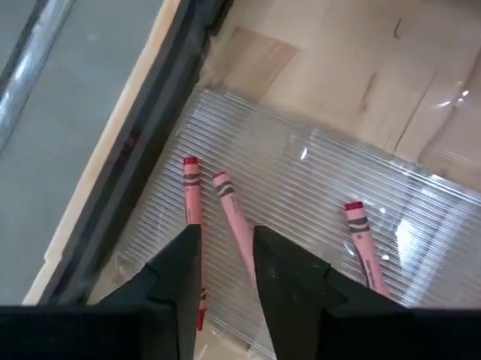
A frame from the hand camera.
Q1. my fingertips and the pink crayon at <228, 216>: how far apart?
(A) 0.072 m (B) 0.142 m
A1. A

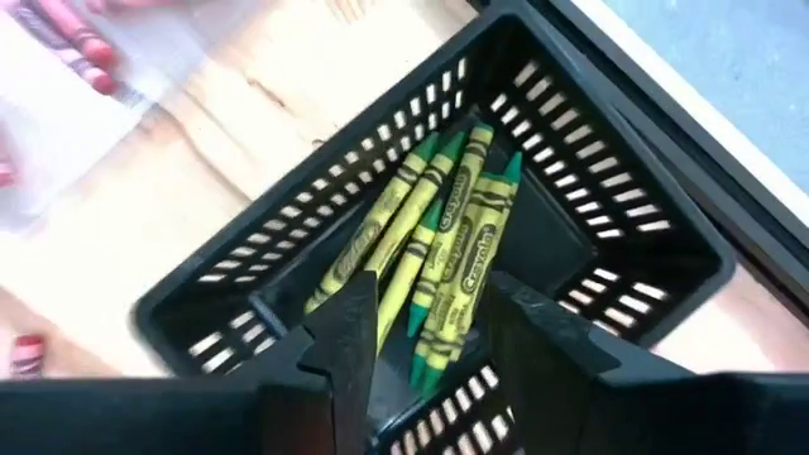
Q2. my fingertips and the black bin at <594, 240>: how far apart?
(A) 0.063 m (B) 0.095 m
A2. B

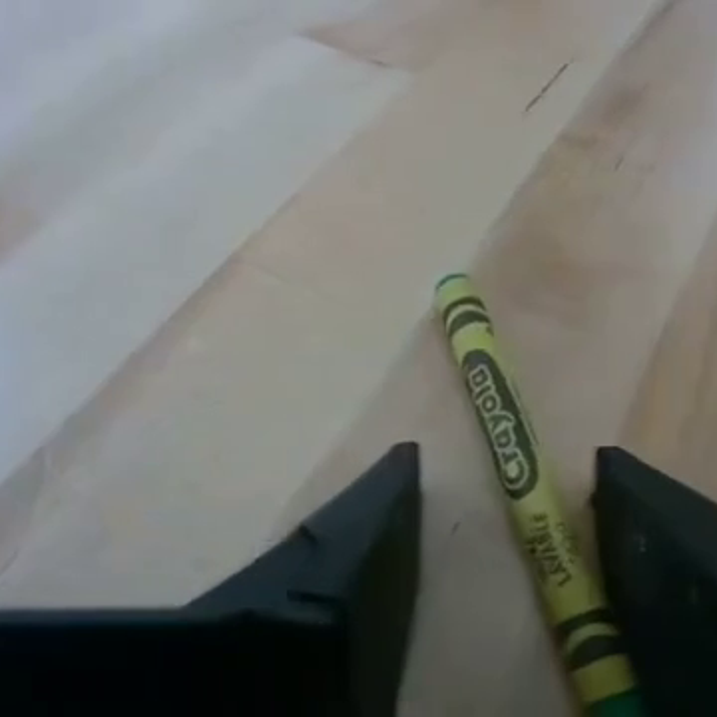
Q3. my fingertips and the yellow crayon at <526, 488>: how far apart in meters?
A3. 0.010 m

